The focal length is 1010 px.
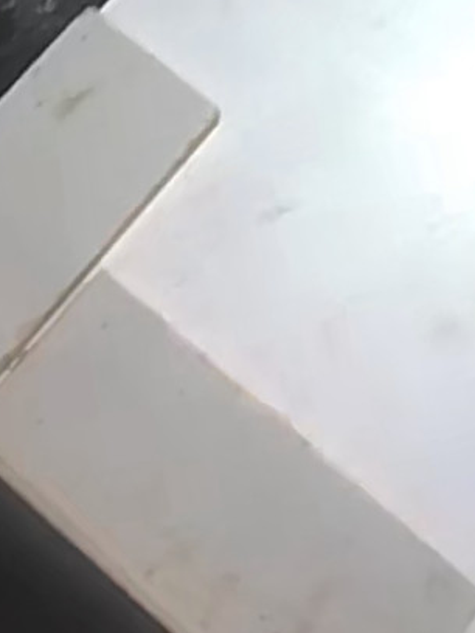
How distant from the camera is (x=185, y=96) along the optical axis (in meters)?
0.404

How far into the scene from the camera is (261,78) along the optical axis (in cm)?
42.3

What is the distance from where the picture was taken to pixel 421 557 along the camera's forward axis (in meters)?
0.393

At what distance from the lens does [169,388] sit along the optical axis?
39.6 cm

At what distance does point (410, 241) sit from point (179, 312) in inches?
3.92

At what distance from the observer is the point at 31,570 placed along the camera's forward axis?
1.205ft

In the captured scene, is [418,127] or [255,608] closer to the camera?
[255,608]

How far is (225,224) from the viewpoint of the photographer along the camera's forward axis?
1.364 feet

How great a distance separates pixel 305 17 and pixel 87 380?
179 millimetres

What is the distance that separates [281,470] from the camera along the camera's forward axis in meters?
0.396

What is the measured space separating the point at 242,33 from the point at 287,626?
23.6cm

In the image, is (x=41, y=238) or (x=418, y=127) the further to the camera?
(x=418, y=127)

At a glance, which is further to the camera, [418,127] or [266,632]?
[418,127]

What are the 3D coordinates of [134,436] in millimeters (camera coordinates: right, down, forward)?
(-40, 45, 390)

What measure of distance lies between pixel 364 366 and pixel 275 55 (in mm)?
135

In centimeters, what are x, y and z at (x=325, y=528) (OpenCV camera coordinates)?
(3.1, 7.8, 39.3)

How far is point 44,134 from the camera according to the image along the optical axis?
1.300 feet

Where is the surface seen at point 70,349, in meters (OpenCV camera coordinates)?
(-0.065, 0.013, 0.389)

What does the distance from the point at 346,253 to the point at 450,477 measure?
0.096 meters

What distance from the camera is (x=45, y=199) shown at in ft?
1.291
